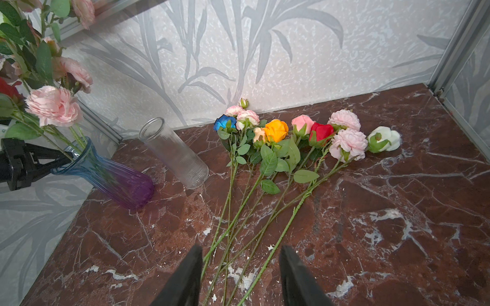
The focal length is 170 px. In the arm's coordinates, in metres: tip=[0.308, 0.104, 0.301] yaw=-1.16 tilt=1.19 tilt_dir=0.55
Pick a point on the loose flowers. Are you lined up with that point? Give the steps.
Loose flowers: at (276, 132)
Where the gripper would land if lowered straight down: (293, 291)
Gap right in the image: about 0.027 m (measured parallel to the ground, though from here the point appears left of the landing spot)
Gap up in the image: about 0.321 m
Image right, in the arm's axes = (cos(yaw), sin(yaw)) = (cos(-1.16), sin(-1.16)) = (0.399, -0.917)
Image up, in the arm's axes = (-sin(yaw), cos(yaw)) = (0.917, 0.399)
Move = gap right * image right + gap up * image up = 0.027 * (0.399, -0.917) + 0.321 * (0.917, 0.399) = (0.305, 0.103) m
Target = tip + move = (0.308, 0.104) + (0.305, 0.103) = (0.613, 0.207) m
Distance to move = sqrt(0.305^2 + 0.103^2) = 0.322 m
Lined up (within 0.02 m)? 0.322 >= 0.02, so no
